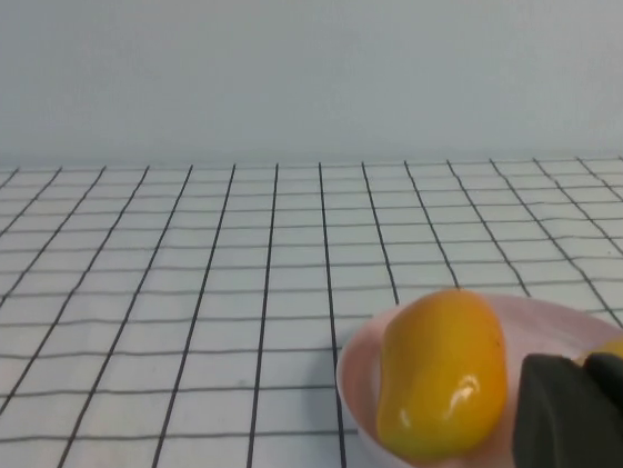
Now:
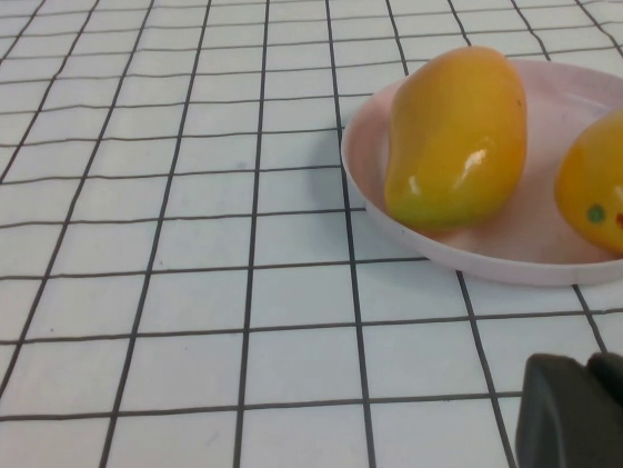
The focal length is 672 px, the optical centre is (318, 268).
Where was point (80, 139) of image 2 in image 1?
[92, 353]
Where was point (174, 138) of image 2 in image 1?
[181, 354]
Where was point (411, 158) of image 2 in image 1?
[401, 389]
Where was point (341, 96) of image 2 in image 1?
[336, 317]
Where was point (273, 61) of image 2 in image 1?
[275, 282]
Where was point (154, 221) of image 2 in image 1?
[156, 439]
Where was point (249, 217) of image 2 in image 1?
[247, 436]
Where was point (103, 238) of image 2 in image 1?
[106, 455]
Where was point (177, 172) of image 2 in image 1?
[180, 389]
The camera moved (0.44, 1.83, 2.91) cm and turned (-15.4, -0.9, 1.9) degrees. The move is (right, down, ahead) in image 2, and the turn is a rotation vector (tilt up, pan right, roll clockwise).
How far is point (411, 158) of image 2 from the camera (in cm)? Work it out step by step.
Same point in image 1: (401, 389)
Lens distortion: small
Corrected for the turn = (401, 389) rotated by (15.4, 0.9, -1.9) degrees = (412, 204)
Disparity in y = 204 − 158 = 46 px
Pixels from centre = 204 − 268 = -64 px
Depth = (focal length × move down − pixels from centre × move ahead) / disparity = (672 × 1.83 − (-64) × 2.91) / 46 = (1229.76 − (-186.24)) / 46 = 1416 / 46 = 30.8 cm
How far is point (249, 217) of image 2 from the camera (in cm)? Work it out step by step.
Same point in image 1: (247, 436)
Lens distortion: small
Corrected for the turn = (247, 436) rotated by (15.4, 0.9, -1.9) degrees = (262, 254)
Disparity in y = 254 − 217 = 37 px
Pixels from centre = 254 − 268 = -14 px
Depth = (focal length × move down − pixels from centre × move ahead) / disparity = (672 × 1.83 − (-14) × 2.91) / 37 = (1229.76 − (-40.74)) / 37 = 1270.5 / 37 = 34.3 cm
